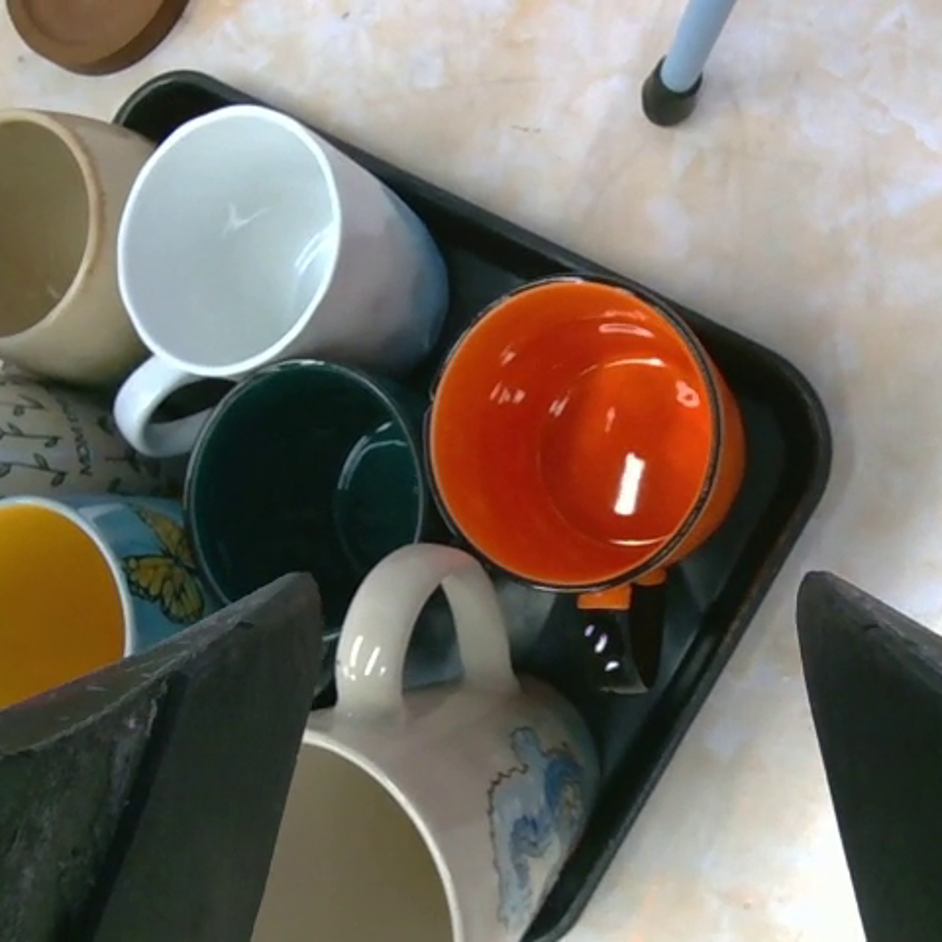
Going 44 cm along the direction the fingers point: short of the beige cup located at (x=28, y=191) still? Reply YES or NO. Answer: NO
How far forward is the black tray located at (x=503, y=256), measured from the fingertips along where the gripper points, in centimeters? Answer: Approx. 19.5 cm
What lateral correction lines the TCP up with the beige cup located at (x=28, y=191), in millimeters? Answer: Left: 204 mm
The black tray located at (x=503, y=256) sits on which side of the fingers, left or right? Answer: Left
